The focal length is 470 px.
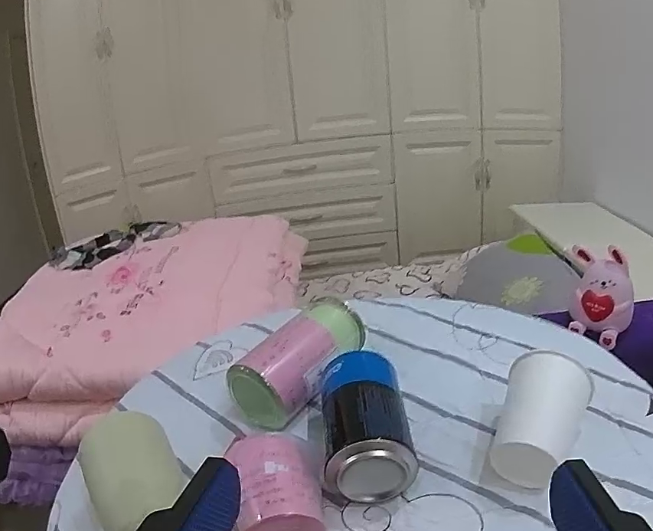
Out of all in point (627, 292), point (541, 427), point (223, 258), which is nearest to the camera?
point (541, 427)

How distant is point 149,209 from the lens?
80.52 inches

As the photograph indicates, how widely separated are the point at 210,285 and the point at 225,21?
1.248 metres

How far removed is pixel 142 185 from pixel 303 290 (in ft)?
3.083

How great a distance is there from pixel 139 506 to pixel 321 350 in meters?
0.210

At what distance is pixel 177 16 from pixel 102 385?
1.587 meters

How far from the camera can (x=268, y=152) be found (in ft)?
6.482

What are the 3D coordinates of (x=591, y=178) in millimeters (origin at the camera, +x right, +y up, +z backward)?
(1075, 401, -1725)

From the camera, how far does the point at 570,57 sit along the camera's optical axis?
1722 millimetres

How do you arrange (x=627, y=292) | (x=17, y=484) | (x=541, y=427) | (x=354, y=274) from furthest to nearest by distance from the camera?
(x=354, y=274), (x=17, y=484), (x=627, y=292), (x=541, y=427)

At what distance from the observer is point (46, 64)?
69.74 inches

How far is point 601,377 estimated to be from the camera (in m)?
0.386

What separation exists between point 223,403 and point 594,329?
0.585 metres

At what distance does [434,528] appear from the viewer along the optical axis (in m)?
0.272

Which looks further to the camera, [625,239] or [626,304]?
[625,239]

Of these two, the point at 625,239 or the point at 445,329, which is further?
the point at 625,239

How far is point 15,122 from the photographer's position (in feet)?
9.947

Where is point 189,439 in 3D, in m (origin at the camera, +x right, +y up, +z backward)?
(-0.126, -0.149, -0.389)

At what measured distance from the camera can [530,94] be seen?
188.1cm

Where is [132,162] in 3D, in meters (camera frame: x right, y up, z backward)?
(-0.870, 0.482, -1.966)

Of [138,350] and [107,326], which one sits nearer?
[138,350]

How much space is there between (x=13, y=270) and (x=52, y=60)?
72.68 inches

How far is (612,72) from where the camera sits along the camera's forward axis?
56.83 inches
